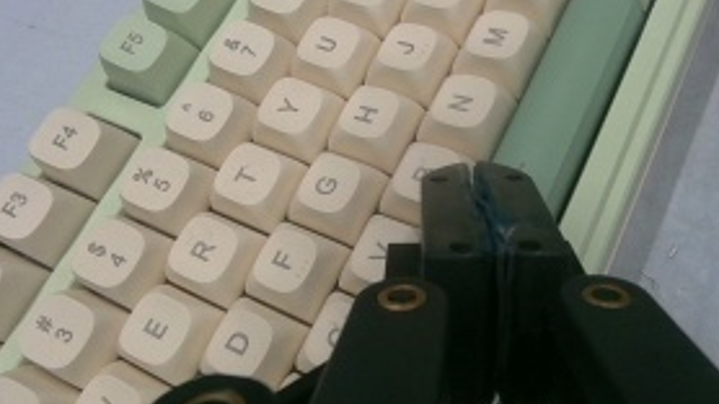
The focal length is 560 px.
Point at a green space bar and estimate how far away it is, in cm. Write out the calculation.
Position in the image: (572, 76)
Edge pixels: (534, 77), (602, 107)
Apparent span = √((602 − 534)² + (107 − 77)²) = 74 px
Physical span ≈ 1.6 cm
Distance from the camera = focal length × physical span ÷ apparent span = 560 × 1.6 ÷ 74 = 12.1 cm
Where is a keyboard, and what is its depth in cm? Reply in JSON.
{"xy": [218, 159], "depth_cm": 13.0}
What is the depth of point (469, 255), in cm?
8.3
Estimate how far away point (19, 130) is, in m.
0.191
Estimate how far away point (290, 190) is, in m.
0.126
